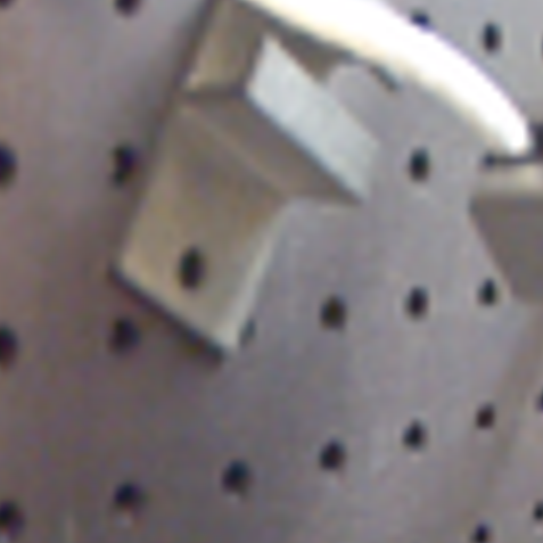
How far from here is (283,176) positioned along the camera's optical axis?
6.50 inches

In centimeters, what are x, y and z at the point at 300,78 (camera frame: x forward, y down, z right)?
(14.7, -2.5, 0.5)

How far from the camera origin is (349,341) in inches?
7.52

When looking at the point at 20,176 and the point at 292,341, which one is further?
the point at 292,341

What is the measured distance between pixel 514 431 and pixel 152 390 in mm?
105

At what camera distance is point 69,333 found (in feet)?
0.514

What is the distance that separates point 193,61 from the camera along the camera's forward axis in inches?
6.44

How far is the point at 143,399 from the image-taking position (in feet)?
0.543

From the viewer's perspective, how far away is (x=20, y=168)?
149 mm

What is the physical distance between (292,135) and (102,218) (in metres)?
0.038

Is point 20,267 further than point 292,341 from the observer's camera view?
No

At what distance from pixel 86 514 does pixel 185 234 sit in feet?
0.146

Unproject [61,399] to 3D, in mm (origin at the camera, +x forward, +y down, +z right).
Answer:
(157, 18, -39)

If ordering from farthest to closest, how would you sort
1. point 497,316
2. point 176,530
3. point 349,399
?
point 497,316, point 349,399, point 176,530

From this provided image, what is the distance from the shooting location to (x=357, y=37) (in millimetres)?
128

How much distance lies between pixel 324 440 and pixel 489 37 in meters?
0.089

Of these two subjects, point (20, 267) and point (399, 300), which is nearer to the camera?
point (20, 267)

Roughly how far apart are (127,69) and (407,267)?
0.248 feet

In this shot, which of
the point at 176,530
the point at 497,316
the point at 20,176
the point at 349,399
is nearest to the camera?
the point at 20,176

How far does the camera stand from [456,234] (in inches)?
8.12

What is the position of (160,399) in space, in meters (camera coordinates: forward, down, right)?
(0.167, 0.019, -0.022)

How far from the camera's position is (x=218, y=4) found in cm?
16.4
